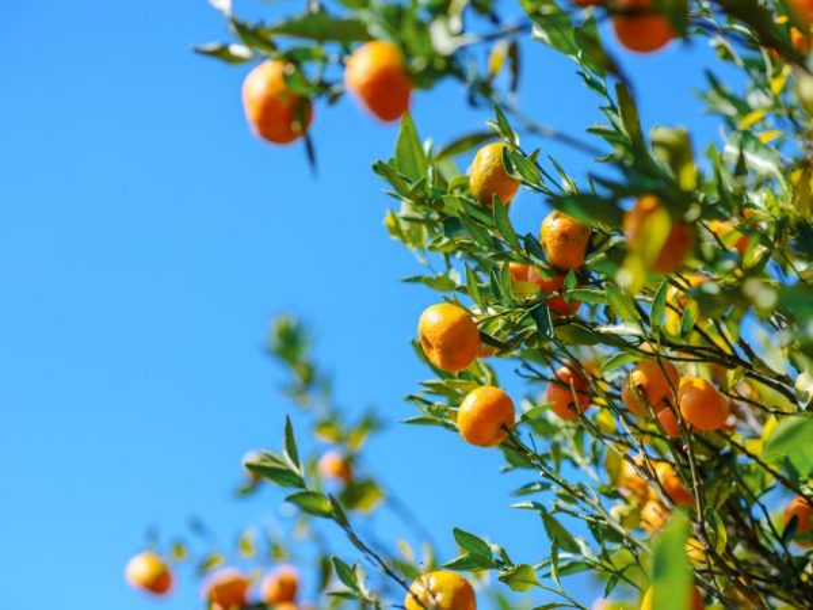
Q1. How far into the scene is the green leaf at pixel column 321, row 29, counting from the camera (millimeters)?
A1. about 775 mm

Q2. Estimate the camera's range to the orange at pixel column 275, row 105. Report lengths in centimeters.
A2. about 91.7 cm

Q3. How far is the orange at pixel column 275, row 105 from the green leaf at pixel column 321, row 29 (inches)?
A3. about 5.9 in

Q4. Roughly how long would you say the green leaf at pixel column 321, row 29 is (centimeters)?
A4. about 5.8 cm

